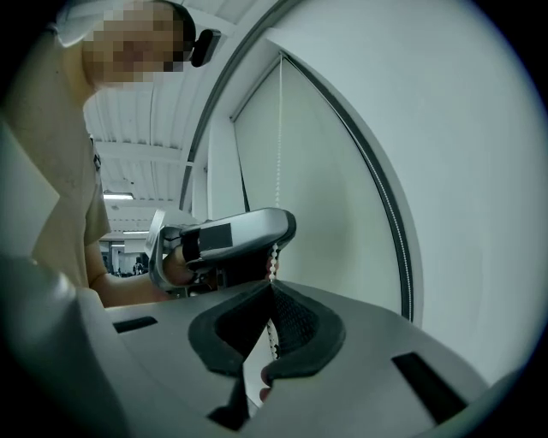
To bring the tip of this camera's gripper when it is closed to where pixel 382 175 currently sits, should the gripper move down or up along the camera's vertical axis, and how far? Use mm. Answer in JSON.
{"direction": "up", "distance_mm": 167}

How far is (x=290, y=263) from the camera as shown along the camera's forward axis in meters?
0.481

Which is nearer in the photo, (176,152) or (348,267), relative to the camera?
(348,267)

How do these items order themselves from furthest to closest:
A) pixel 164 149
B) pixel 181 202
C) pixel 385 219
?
pixel 181 202 > pixel 164 149 > pixel 385 219

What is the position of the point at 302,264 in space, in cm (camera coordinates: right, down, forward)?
(11.5, 17.1, 44.0)

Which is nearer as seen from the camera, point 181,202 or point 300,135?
point 300,135

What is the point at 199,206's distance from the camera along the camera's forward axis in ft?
5.186

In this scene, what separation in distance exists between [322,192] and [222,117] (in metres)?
1.265

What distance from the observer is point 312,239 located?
1.384ft

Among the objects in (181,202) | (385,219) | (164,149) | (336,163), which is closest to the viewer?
(385,219)

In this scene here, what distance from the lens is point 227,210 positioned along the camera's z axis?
0.814m

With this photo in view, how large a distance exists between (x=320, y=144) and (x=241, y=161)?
2.008ft

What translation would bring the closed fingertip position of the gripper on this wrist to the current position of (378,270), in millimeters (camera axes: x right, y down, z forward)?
(282, 83, 151)

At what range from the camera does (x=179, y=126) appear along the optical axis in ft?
4.070

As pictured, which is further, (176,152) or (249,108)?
(176,152)

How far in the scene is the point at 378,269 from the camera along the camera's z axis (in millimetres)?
260

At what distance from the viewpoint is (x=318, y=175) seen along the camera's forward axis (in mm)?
426

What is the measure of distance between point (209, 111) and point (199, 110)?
0.126m

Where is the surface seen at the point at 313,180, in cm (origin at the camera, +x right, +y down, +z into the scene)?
(15.4, -13.3, 43.8)

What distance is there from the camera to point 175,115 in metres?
1.074

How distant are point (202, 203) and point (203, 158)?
626 millimetres

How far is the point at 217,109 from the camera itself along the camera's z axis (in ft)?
3.178

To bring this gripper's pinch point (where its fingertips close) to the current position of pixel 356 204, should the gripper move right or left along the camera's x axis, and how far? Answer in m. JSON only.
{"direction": "right", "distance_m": 0.248}

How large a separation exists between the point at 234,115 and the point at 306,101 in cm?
88.7

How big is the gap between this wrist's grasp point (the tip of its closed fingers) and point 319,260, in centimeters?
34.3

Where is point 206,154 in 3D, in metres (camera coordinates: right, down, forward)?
(-0.852, -0.842, 1.528)

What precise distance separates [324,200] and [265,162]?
1.358ft
